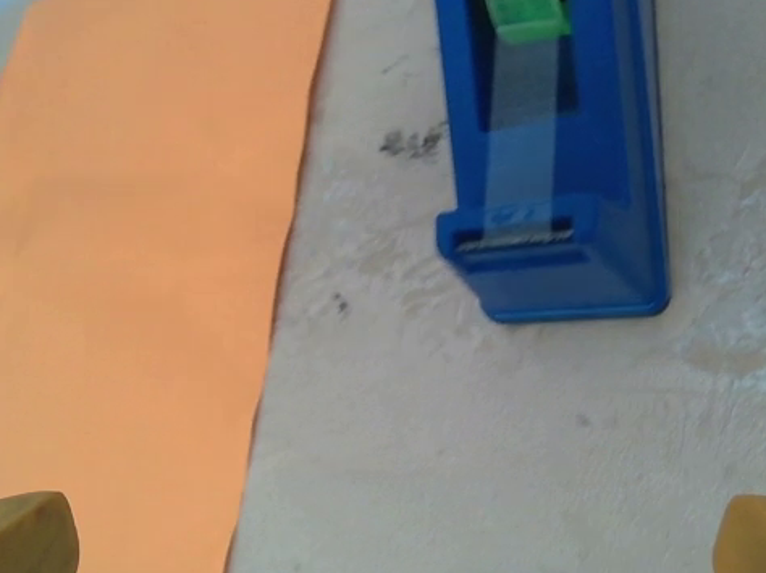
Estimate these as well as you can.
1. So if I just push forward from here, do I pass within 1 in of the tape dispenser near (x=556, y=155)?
no
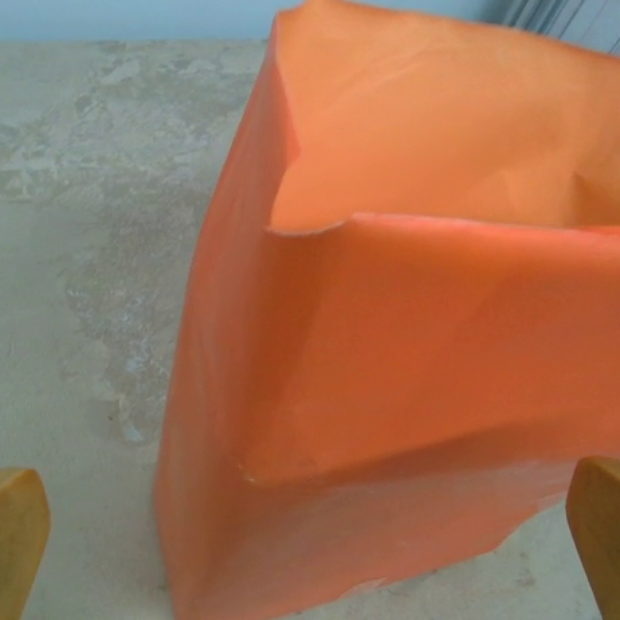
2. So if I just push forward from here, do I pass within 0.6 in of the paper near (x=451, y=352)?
no
